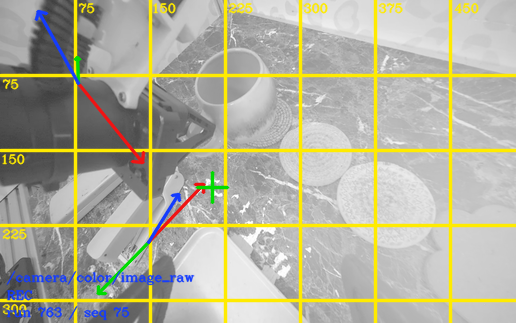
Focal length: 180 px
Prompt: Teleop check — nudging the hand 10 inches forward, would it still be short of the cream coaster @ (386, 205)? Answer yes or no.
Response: no

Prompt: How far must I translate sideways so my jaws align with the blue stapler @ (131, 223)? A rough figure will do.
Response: The left/right displacement of the blue stapler @ (131, 223) relative to the tool tip is 7 inches to the left.

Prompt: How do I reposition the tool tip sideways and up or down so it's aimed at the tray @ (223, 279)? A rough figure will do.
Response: Pointing the fingers straight at the tray @ (223, 279) calls for a shift of 2 inches to the left and 6 inches down.

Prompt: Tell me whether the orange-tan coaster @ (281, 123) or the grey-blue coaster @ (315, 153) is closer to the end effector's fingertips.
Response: Comparing distances from the fingertips to the orange-tan coaster @ (281, 123) and to the grey-blue coaster @ (315, 153), the shorter one belongs to the grey-blue coaster.

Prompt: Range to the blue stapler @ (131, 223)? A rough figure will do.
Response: Relative to the camera, the blue stapler @ (131, 223) sits at a depth of 10 inches.

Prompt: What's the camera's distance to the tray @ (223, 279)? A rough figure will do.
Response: From the viewpoint of this photo, the tray @ (223, 279) is 10 inches away.

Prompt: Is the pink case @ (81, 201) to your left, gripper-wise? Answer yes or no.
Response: yes

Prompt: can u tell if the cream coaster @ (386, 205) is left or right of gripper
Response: Aligning the TCP with the cream coaster @ (386, 205) requires a shift to the right.

